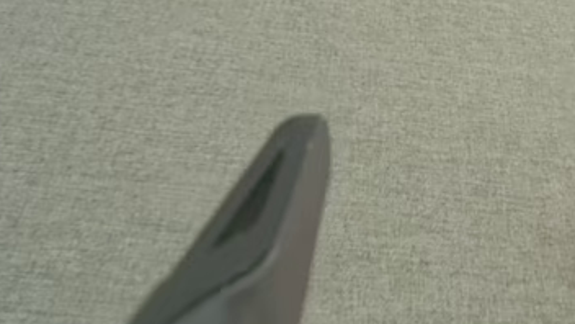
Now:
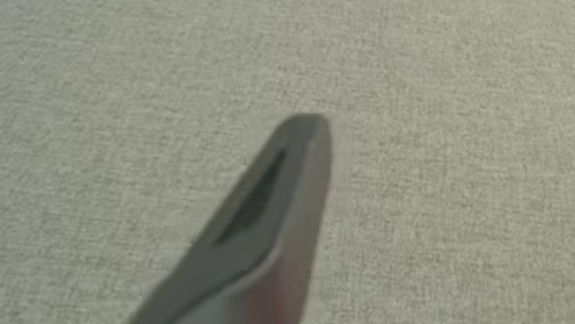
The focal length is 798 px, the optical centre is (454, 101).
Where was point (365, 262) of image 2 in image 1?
hidden
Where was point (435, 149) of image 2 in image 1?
[368, 127]
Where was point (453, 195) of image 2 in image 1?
[387, 180]
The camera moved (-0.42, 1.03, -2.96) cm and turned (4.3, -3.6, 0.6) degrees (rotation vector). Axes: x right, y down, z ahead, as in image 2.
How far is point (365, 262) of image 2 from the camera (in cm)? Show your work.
In image 1: hidden, so can't triangulate
Estimated depth ~ 24.2 cm
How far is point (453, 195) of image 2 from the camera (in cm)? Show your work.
In image 1: (387, 180)
Lens distortion: small
Corrected for the turn = (387, 180) rotated by (-4.3, 3.6, -0.6) degrees = (438, 241)
Parallax in y = 241 - 195 = 46 px
Pixels from centre = 241 - 101 = 140 px
Depth = (focal length * move down - pixels from centre * move ahead) / parallax = (798 * 1.03 - 140 * (-2.96)) / 46 = (821.94 - (-414.4)) / 46 = 1236.34 / 46 = 26.9 cm
